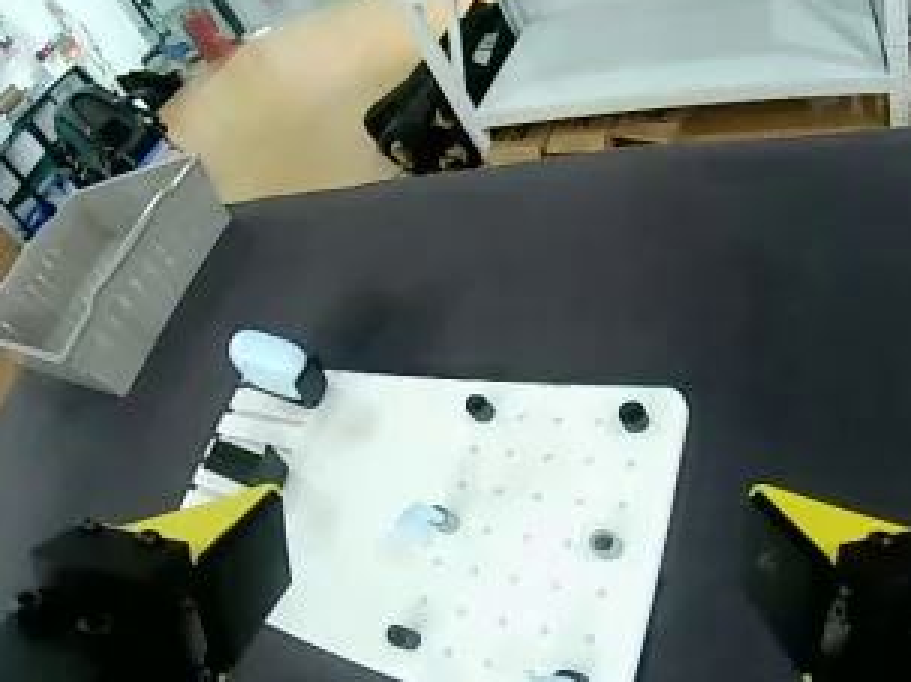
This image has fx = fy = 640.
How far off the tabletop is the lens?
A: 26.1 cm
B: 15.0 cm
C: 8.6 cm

A: 26.1 cm

